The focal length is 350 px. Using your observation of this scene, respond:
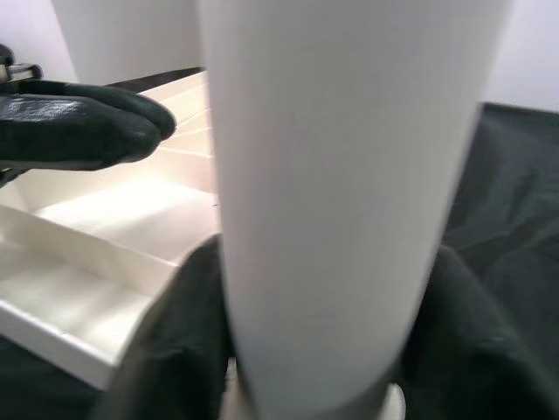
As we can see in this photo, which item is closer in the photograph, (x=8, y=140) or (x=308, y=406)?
(x=308, y=406)

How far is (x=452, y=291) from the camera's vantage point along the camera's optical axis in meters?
0.059

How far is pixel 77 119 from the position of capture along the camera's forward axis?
0.109 meters

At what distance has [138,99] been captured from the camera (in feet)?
0.490

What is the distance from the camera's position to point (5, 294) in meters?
0.200

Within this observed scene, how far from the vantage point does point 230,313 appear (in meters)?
0.062

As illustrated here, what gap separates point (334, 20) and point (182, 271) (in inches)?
1.89

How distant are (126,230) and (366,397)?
0.216 m

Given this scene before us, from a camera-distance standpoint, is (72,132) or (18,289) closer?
(72,132)

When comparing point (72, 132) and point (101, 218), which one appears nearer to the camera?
point (72, 132)

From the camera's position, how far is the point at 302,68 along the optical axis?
0.166ft

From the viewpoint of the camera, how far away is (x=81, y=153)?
114 millimetres

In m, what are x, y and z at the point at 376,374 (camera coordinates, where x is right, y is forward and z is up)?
(0.017, 0.061, -0.029)

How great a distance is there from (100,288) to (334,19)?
0.677 ft

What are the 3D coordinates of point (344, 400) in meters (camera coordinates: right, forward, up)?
(0.011, 0.061, -0.034)

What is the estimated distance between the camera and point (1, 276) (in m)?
0.211

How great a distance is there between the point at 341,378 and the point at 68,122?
10.5 cm
